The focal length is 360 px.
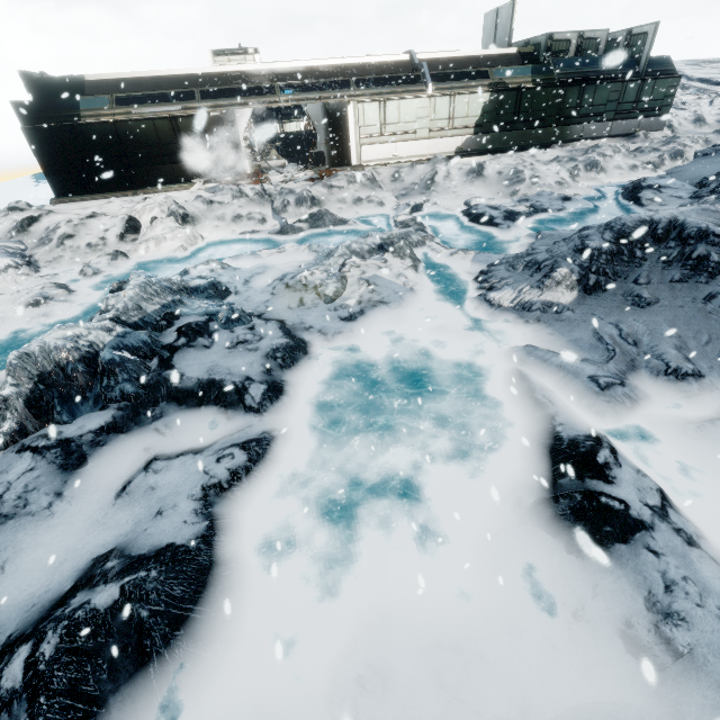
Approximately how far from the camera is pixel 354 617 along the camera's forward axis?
328 cm

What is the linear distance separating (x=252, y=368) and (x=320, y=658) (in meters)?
3.94

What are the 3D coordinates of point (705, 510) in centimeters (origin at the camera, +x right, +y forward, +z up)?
(373, 389, -162)

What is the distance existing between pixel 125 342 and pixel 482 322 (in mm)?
6345

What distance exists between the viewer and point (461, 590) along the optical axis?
3.40 m

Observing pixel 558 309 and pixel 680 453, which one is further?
pixel 558 309

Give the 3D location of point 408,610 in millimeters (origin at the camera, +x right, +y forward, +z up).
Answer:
(445, 3271, -2275)

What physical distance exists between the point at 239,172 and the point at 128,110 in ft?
16.3

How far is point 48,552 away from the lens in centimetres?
375

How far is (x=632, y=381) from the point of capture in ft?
17.3

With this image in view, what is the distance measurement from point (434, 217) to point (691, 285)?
9233 mm

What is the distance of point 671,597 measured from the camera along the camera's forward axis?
9.80 feet

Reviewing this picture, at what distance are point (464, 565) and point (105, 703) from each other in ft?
10.2

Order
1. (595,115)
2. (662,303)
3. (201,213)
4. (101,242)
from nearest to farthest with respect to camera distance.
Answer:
1. (662,303)
2. (101,242)
3. (201,213)
4. (595,115)

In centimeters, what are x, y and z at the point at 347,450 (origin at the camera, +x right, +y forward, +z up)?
(-18, 497, -125)

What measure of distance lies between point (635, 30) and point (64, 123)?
28523 millimetres

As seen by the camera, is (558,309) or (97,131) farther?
(97,131)

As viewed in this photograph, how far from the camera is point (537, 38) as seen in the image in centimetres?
1962

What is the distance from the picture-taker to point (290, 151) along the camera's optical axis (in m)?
23.8

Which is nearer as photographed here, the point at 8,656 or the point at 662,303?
the point at 8,656

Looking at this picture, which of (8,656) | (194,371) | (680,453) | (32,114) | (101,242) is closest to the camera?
(8,656)

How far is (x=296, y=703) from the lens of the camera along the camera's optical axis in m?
2.84

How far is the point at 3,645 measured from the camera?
297 cm
